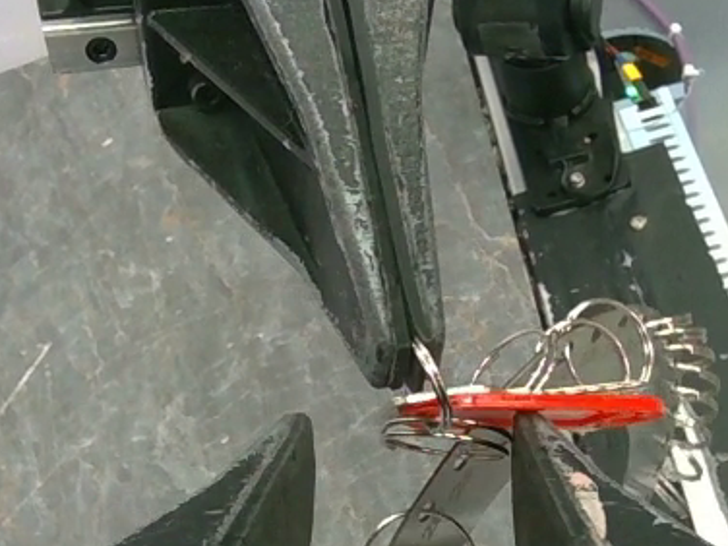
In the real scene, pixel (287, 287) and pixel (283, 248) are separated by 46.9 cm, point to point.
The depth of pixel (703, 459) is 44.0 cm.
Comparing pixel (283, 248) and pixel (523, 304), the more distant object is pixel (523, 304).
